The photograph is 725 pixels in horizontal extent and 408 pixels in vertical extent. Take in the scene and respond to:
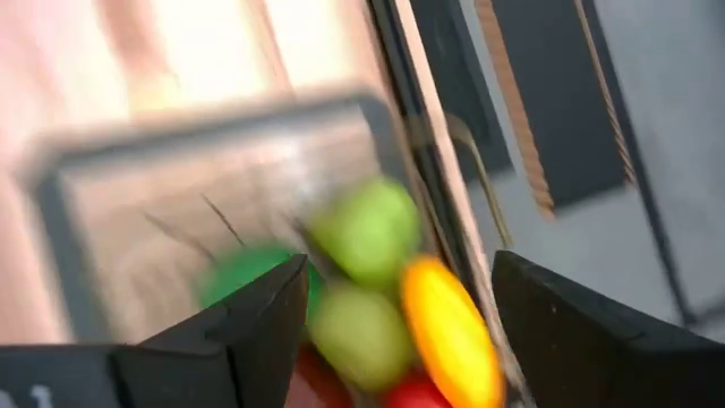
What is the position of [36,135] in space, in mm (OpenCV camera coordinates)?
(-253, -55, 282)

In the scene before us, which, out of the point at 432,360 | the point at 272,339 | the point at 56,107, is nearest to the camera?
the point at 272,339

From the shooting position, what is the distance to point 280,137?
1.118 ft

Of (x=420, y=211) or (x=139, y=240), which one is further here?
(x=420, y=211)

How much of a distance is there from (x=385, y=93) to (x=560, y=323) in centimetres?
33.3

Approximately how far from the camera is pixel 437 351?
24.6 cm

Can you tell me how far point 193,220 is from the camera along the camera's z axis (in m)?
0.310

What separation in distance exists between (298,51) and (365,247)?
0.214 meters

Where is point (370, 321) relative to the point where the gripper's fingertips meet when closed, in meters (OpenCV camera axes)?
(-0.004, 0.068, 0.163)

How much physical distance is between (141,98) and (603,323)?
35.3 centimetres

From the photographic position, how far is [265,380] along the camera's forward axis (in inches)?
2.69

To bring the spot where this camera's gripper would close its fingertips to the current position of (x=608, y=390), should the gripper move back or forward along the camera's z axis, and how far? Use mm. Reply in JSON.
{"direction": "back", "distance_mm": 45}

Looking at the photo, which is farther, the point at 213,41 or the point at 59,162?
the point at 213,41

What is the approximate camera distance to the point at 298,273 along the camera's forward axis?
88 mm

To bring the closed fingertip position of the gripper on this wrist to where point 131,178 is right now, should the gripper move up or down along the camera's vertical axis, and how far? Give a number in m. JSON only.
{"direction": "up", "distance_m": 0.041}

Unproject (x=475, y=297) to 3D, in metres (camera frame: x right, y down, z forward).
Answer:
(0.116, 0.094, 0.373)

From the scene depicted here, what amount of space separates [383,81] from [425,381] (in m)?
0.283

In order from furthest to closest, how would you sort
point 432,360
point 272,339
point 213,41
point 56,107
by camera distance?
point 213,41
point 56,107
point 432,360
point 272,339

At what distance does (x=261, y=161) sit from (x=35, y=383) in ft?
1.019

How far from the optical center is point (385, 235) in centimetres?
25.6

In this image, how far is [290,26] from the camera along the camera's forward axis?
1.165 ft

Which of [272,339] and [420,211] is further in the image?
[420,211]

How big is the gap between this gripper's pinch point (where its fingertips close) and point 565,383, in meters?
0.050

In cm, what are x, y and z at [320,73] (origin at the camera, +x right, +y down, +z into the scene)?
(-4.1, -13.0, 35.9)

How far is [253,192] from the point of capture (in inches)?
12.91

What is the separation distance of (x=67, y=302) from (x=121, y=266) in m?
0.043

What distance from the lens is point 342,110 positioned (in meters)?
0.362
